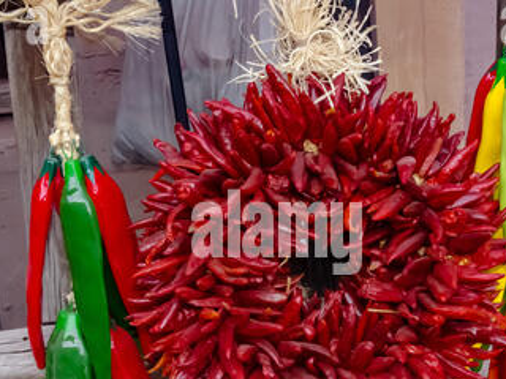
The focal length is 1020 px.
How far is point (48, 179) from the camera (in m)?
0.98
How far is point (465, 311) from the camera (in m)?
0.90
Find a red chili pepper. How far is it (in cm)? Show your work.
Position in the image: (38, 251)
Edges: (37, 365), (48, 157)
Size in the image = sqrt((48 - 37)^2 + (365 - 157)^2) = 208 px
Actual size: about 20.2 cm
Distance from the camera = focal length * actual size / size in the image = 1020 * 20.2 / 208 = 99.1 cm
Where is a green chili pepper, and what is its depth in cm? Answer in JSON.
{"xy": [87, 269], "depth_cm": 99.0}
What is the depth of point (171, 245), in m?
0.93
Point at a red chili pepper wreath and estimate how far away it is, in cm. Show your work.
Position in the image: (350, 319)
Edges: (147, 357), (495, 180)
Size in the image = sqrt((495 - 147)^2 + (357 - 180)^2) = 390 px
Actual size: about 35.1 cm
Distance from the camera = focal length * actual size / size in the image = 1020 * 35.1 / 390 = 91.8 cm
